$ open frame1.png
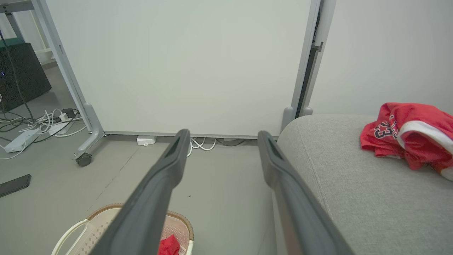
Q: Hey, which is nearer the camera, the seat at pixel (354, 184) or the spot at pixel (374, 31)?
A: The seat at pixel (354, 184).
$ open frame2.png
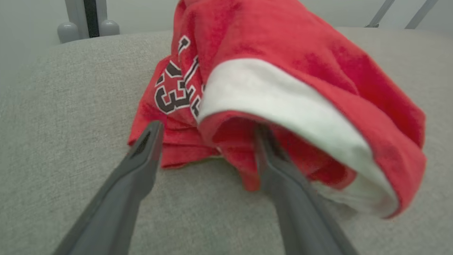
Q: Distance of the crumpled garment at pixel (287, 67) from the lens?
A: 91 mm.
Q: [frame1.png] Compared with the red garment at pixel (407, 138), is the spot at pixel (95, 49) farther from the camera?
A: Yes.
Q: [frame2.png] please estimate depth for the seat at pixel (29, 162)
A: 144 mm.
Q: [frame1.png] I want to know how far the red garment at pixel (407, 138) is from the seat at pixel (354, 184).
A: 108 mm.
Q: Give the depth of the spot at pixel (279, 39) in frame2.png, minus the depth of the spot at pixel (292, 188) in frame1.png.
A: 32 mm.
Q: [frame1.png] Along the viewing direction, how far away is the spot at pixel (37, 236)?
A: 520 mm.
